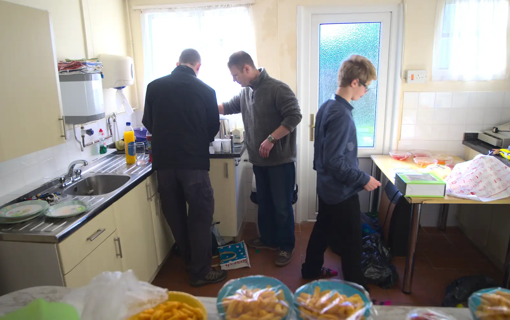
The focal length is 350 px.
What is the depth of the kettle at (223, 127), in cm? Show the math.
Edge pixels: (225, 117), (220, 138)
Actual span ≈ 18.2 cm
Span in the image = √((225 - 220)² + (138 - 117)²) = 22 px
Distance = focal length × actual span / span in the image = 350 × 18.2 / 22 = 289.5 cm
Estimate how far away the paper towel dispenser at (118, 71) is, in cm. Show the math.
Edge pixels: (102, 70), (133, 70)
Actual span ≈ 24.1 cm
Span in the image = 133 - 102 = 31 px
Distance = focal length × actual span / span in the image = 350 × 24.1 / 31 = 272.1 cm
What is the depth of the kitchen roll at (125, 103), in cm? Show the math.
Edge pixels: (116, 89), (129, 115)
Actual span ≈ 24.1 cm
Span in the image = √((129 - 116)² + (115 - 89)²) = 29 px
Distance = focal length × actual span / span in the image = 350 × 24.1 / 29 = 290.9 cm
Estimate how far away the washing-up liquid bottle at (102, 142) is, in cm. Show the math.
Edge pixels: (101, 128), (102, 154)
Actual span ≈ 19.6 cm
Span in the image = √((102 - 101)² + (154 - 128)²) = 26 px
Distance = focal length × actual span / span in the image = 350 × 19.6 / 26 = 263.8 cm
